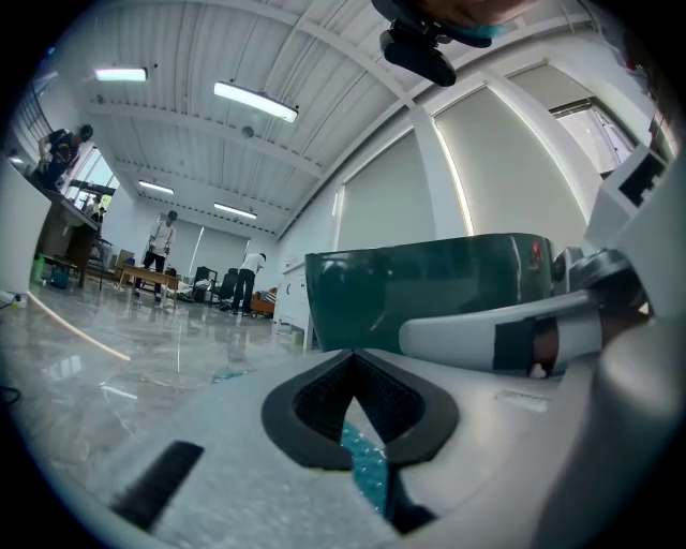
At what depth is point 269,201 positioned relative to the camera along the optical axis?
148.51 inches

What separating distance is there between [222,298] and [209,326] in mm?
2800

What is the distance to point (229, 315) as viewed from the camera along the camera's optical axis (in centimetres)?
243.4

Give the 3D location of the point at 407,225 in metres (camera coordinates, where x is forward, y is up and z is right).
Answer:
(1.488, 0.438, 0.587)

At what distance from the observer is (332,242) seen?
7.759 feet

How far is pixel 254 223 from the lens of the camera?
4.767 meters

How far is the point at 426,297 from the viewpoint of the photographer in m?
0.399

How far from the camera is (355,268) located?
57.3cm

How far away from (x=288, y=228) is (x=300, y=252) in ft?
5.328

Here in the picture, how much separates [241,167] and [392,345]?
13.016ft

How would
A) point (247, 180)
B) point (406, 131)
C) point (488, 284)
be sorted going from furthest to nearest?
point (247, 180)
point (406, 131)
point (488, 284)

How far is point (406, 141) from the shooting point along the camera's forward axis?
66.27 inches

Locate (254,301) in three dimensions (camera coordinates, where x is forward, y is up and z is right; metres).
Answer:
(2.980, -0.635, -1.884)

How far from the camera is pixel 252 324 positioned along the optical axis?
80.15 inches

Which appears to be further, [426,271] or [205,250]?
[205,250]

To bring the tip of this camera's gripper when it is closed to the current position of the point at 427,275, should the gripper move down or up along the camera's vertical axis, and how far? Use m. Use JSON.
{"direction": "up", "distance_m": 0.042}

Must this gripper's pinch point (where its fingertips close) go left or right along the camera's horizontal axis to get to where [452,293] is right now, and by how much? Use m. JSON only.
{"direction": "right", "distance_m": 0.251}

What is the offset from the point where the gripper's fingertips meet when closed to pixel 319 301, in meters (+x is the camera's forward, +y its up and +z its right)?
(0.582, -0.083, -0.128)

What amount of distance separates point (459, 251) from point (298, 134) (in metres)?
2.982

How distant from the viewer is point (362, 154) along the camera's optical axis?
227.2cm

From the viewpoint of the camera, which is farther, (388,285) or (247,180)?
(247,180)

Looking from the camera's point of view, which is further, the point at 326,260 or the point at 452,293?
the point at 326,260

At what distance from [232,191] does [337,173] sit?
269.6cm

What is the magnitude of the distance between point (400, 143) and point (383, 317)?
2.326 m

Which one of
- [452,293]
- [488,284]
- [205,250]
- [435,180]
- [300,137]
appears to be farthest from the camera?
[205,250]

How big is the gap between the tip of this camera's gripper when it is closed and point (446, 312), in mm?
350

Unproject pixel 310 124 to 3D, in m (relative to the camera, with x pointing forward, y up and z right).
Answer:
(1.947, 2.243, -0.572)
